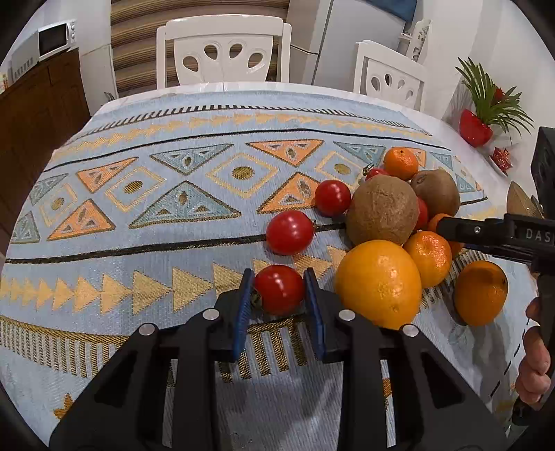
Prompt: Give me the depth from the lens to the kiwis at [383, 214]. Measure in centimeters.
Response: 12.5

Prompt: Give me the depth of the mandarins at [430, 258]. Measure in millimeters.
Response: 122

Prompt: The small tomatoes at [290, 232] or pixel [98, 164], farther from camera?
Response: pixel [98, 164]

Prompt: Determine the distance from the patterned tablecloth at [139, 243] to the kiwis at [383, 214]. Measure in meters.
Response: 0.164

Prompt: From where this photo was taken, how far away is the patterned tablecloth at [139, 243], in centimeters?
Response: 12.6

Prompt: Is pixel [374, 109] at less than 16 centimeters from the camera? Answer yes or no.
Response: No

